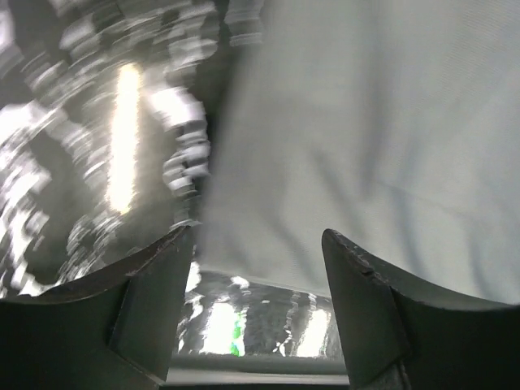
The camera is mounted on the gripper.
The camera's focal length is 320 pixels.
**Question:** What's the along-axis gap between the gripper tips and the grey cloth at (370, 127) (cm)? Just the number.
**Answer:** 8.0

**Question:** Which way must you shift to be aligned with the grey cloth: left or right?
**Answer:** right

